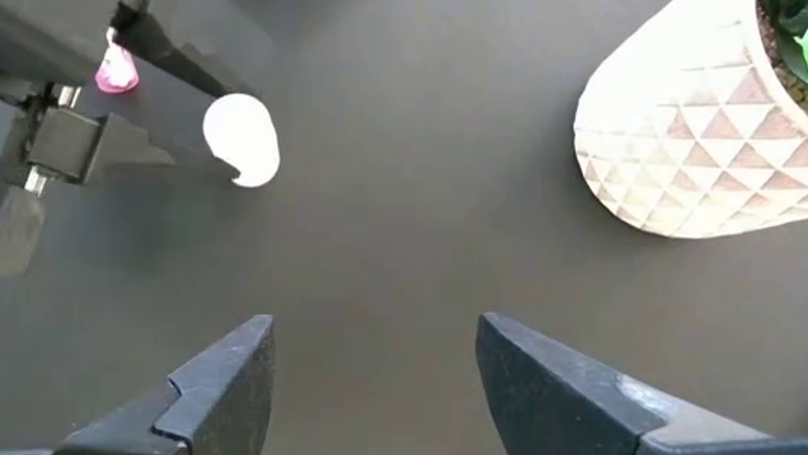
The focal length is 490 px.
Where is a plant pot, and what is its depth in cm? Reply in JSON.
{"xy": [692, 124], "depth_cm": 21.7}
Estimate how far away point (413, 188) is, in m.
0.297
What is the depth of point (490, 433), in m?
0.280
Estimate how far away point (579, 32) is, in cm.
31.9
